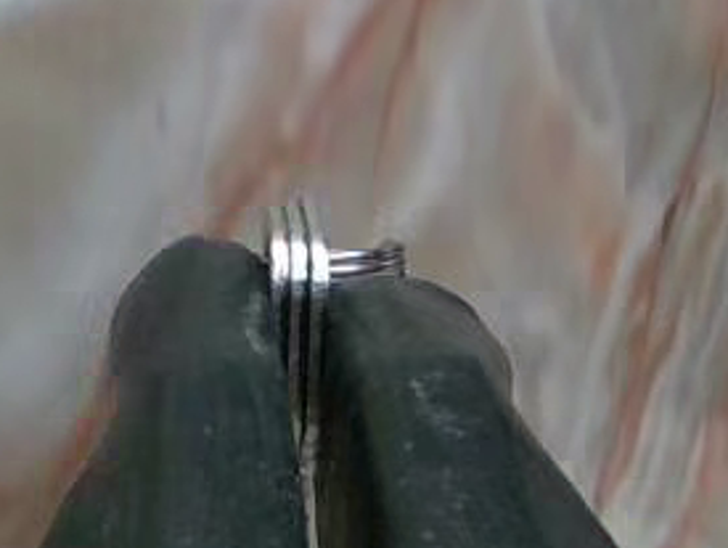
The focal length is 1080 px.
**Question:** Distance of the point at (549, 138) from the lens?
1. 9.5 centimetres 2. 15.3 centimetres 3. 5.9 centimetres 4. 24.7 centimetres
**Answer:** 4. 24.7 centimetres

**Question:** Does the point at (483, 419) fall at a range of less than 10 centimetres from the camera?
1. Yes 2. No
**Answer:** 1. Yes

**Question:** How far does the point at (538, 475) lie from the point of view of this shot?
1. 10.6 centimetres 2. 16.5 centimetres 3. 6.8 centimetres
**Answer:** 3. 6.8 centimetres

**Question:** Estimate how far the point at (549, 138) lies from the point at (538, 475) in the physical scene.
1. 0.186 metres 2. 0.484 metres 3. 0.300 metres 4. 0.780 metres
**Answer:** 1. 0.186 metres

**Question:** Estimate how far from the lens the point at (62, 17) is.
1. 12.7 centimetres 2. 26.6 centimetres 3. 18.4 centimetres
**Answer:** 1. 12.7 centimetres

